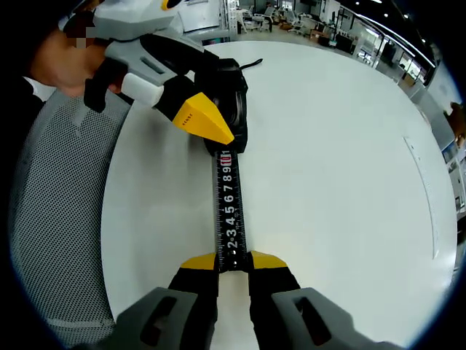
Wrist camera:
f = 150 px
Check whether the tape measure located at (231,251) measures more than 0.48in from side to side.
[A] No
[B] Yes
B
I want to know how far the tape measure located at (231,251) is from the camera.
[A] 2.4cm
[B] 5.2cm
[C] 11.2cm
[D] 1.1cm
C
